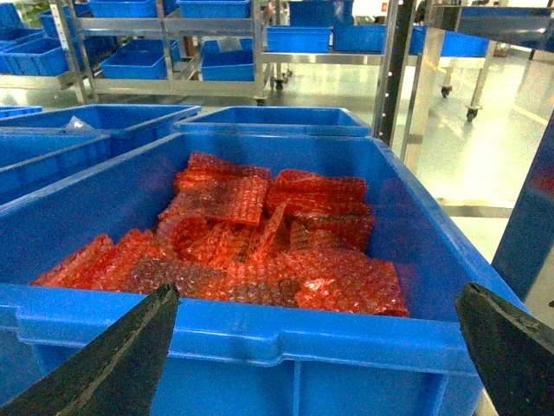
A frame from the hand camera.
Input: How big is the sideways gap from the hand to the blue bin at (245, 360), and which way?
Output: Roughly 0.025m left.
Input: As seen by the hand camera, should the hand move up or down to line up on the blue bin at (245, 360)?
Output: Down, toward the blue bin at (245, 360).
Input: Along the direction of approach, how far does the blue bin at (245, 360) lie ahead of the tips?
Output: 0.021m in the pointing direction.
